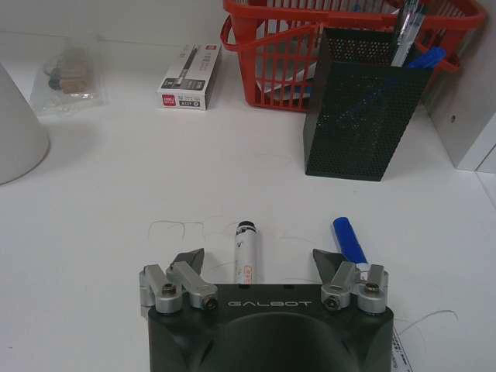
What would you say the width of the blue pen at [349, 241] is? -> 15mm
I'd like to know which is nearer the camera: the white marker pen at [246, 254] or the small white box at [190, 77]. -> the white marker pen
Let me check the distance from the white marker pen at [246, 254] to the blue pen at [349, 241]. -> 77mm
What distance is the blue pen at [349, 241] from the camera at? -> 223mm
